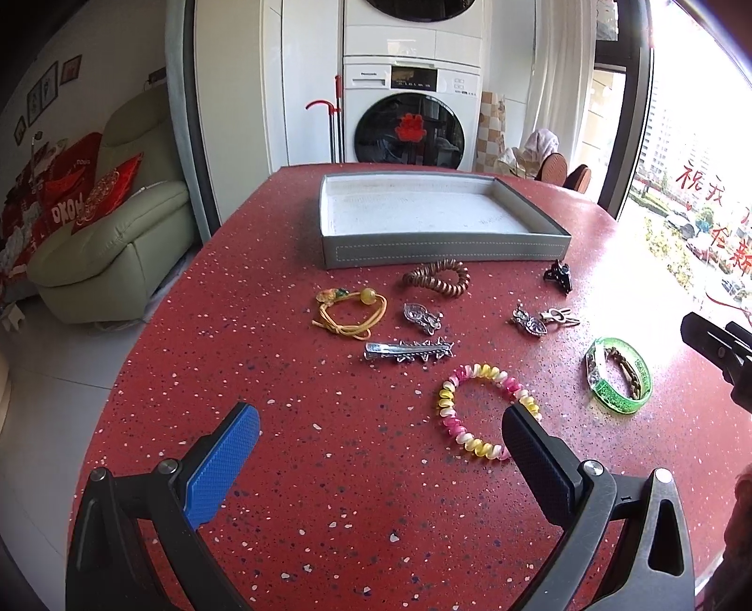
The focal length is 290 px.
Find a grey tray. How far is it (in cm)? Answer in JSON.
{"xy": [437, 249], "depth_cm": 27.5}
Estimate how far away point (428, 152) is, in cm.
113.2
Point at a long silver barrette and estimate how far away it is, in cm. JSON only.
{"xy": [408, 351], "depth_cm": 19.6}
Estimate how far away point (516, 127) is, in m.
1.116
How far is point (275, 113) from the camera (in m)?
0.871
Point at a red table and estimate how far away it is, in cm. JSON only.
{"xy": [282, 470], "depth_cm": 14.2}
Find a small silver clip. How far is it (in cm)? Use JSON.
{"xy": [422, 318], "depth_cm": 22.1}
